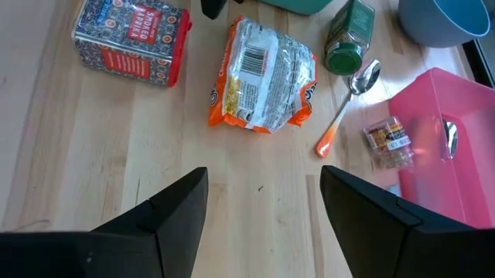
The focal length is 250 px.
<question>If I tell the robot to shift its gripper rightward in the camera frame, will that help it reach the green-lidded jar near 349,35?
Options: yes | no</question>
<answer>yes</answer>
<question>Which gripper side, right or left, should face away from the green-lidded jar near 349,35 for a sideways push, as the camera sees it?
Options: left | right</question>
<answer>left</answer>
